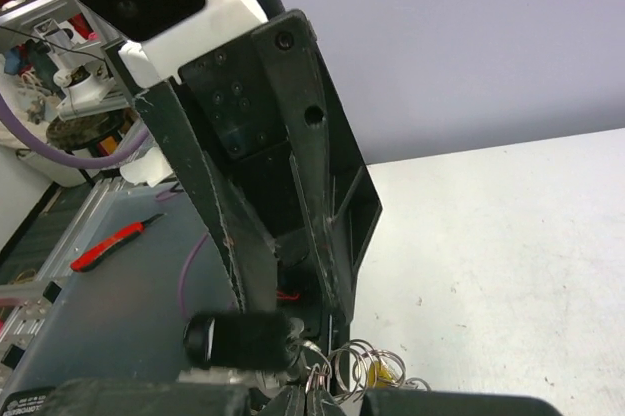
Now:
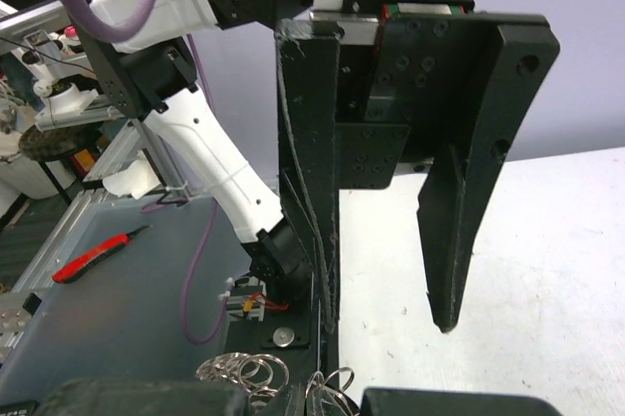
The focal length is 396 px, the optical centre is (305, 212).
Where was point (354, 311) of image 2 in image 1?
[367, 301]
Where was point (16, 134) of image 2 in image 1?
[45, 124]
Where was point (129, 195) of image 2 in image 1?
[145, 183]
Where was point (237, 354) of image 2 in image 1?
hidden
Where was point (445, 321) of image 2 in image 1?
moved
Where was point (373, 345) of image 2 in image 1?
[386, 337]
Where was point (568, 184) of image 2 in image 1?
[603, 164]
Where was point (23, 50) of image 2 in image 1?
[34, 41]
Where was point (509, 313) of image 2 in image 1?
[532, 305]
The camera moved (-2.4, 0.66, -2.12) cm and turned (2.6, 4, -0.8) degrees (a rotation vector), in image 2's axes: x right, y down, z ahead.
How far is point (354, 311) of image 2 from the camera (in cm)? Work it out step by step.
Match in image 1: (367, 301)
Lens distortion: small
Corrected for the turn = (367, 301) rotated by (-2.6, -4, 0.8) degrees = (338, 320)
Parallax in x = 338 - 354 = -16 px
Pixels from centre = 338 - 305 = 33 px
Depth = (focal length * move right - pixels from centre * move ahead) / parallax = (396 * (-2.4) - 33 * (-2.12)) / (-16) = (-950.4 - (-69.96)) / (-16) = -880.44 / (-16) = 55.0 cm
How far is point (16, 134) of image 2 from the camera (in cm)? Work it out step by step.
Match in image 1: (45, 124)
Lens distortion: small
Corrected for the turn = (45, 124) rotated by (-2.6, -4, 0.8) degrees = (7, 135)
Parallax in x = 7 - 16 = -9 px, too small to triangulate
Depth ~ 199.9 cm
